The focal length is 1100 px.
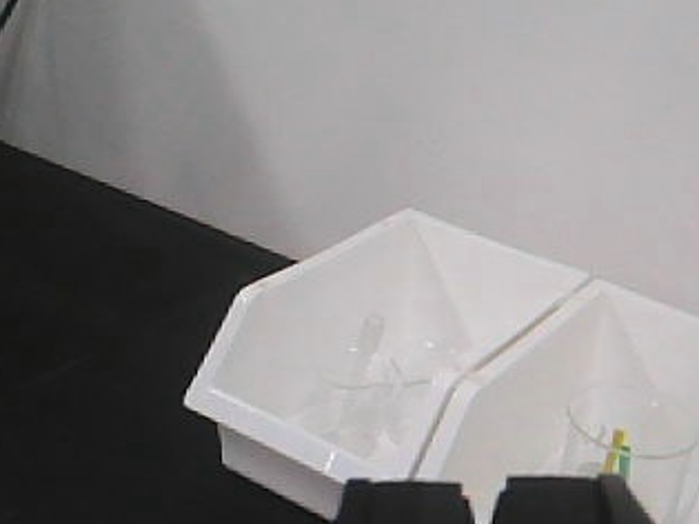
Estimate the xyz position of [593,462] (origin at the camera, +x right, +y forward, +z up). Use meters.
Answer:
(0.135, 0.596, -0.112)

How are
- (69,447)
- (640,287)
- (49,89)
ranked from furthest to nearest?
(49,89)
(640,287)
(69,447)

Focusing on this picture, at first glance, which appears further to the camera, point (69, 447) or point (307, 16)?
point (307, 16)

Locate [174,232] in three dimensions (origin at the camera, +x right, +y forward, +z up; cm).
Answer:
(-15.7, 102.9, 2.6)

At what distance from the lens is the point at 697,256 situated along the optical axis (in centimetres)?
75.4

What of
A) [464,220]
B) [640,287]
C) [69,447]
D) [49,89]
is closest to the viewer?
[69,447]

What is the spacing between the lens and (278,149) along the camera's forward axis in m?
0.963

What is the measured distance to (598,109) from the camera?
767 mm

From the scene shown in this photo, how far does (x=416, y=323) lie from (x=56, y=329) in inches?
10.65

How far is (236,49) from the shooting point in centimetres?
95.6

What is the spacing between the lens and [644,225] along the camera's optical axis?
2.535 feet

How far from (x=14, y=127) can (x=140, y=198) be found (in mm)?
176

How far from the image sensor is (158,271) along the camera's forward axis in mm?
955

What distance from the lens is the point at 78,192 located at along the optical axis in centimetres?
109.7

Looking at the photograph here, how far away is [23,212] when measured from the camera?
1.047m

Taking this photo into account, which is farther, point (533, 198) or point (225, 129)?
point (225, 129)

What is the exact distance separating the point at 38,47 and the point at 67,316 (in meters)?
0.345

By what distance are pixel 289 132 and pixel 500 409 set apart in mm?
397

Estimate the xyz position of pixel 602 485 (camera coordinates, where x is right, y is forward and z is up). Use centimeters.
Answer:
(2.7, 11.6, -2.4)

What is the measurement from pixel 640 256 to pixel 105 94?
546 mm

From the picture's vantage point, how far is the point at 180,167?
104.3cm

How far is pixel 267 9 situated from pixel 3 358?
343 millimetres

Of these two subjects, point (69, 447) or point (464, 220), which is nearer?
point (69, 447)
